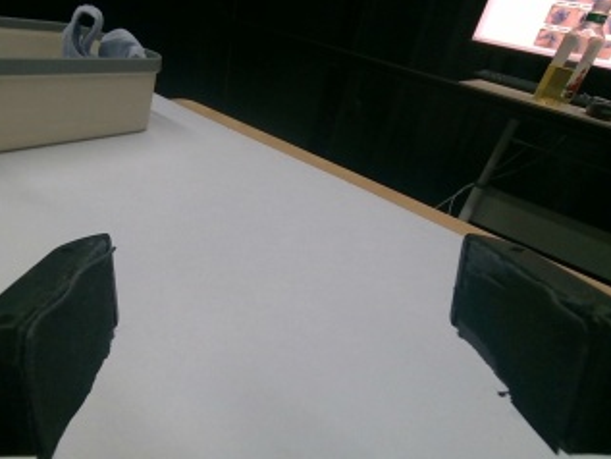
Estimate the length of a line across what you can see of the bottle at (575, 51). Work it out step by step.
Physical size ~ 8.3 cm
Edges: (562, 44), (592, 61)
Size in the image = sqrt((592 - 562)**2 + (61 - 44)**2) = 34 px
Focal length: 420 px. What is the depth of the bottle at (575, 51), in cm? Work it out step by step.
Distance from the camera = focal length * physical size / size in the image = 420 * 8.3 / 34 = 102.5 cm
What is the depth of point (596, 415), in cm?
6.4
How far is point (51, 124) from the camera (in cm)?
41.4
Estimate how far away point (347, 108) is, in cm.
152.8
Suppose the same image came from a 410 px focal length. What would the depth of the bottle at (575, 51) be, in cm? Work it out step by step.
Distance from the camera = focal length * physical size / size in the image = 410 * 8.3 / 34 = 100.1 cm
